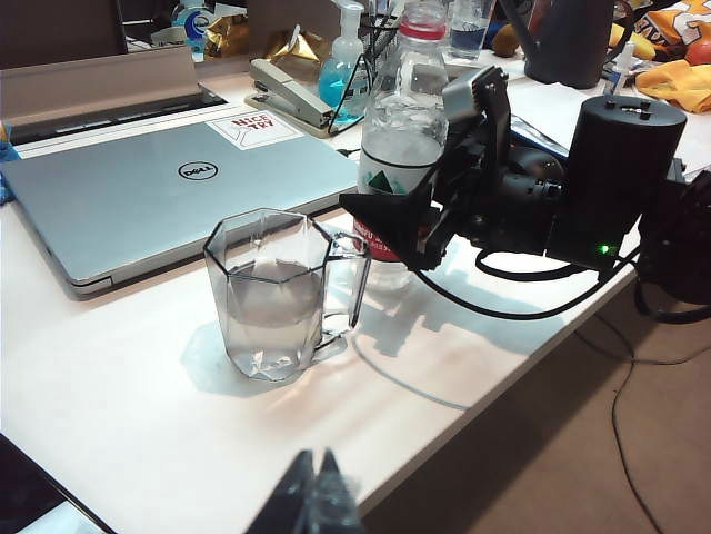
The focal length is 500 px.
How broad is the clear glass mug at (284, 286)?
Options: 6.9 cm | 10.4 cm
10.4 cm
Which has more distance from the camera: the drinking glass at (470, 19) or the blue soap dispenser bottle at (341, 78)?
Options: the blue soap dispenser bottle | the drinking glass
the drinking glass
